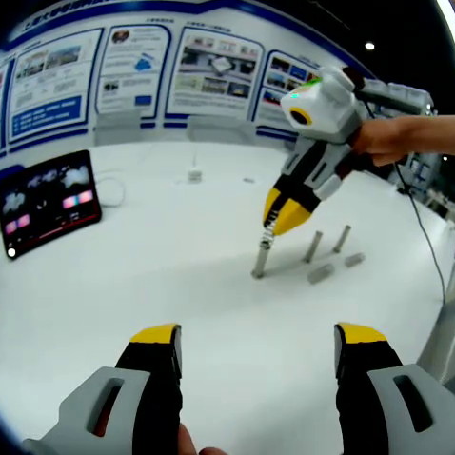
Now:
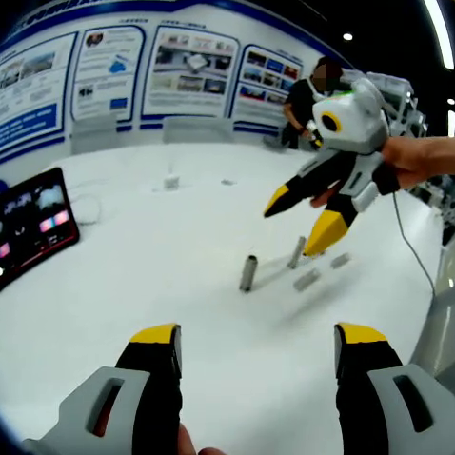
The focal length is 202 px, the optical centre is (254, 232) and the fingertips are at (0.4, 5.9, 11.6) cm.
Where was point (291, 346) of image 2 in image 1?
[300, 340]
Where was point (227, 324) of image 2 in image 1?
[237, 309]
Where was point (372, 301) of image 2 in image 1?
[384, 301]
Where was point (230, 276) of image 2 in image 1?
[243, 264]
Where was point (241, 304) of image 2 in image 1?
[252, 291]
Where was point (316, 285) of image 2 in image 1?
[330, 280]
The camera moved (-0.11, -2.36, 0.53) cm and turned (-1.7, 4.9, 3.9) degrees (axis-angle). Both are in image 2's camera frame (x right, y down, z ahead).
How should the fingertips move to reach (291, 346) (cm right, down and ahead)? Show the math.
Match in image 1: (300, 340)
Lens distortion: too large to triangulate
Estimated depth: about 20.6 cm
Right of the camera: about 4.3 cm
Down from the camera: about 13.3 cm
From the fingertips = (right, down, depth) - fingertips = (4.3, 13.3, 20.6) - (0.4, 5.9, 11.6) = (3.9, 7.4, 9.0) cm
Is that point where the fingertips would close? no
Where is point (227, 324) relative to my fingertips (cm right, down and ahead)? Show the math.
Match in image 1: (237, 309)
Lens distortion: too large to triangulate
Estimated depth: about 21.8 cm
Right of the camera: about -3.1 cm
Down from the camera: about 10.7 cm
From the fingertips = (right, down, depth) - fingertips = (-3.1, 10.7, 21.8) - (0.4, 5.9, 11.6) = (-3.5, 4.8, 10.2) cm
Is that point where the fingertips would close? no
